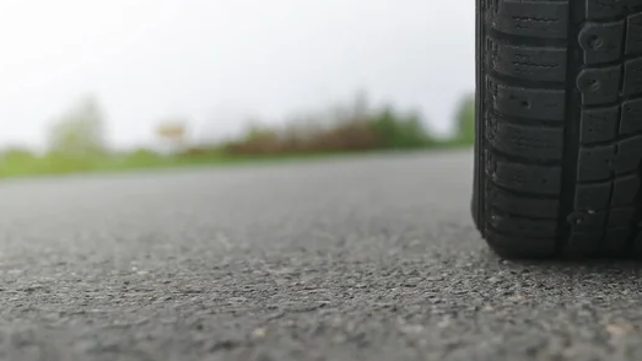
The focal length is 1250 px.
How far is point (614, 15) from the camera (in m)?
0.577
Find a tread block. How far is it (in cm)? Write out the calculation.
Pixel: (527, 62)
Edges: (485, 53), (566, 69)
Span in the image = √((566 - 485)² + (69 - 53)²) = 83 px
True span ≈ 3.9 cm
Distance = focal length × true span / span in the image = 1250 × 3.9 / 83 = 58.7 cm
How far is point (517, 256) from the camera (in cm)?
66.7
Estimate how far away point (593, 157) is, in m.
0.601
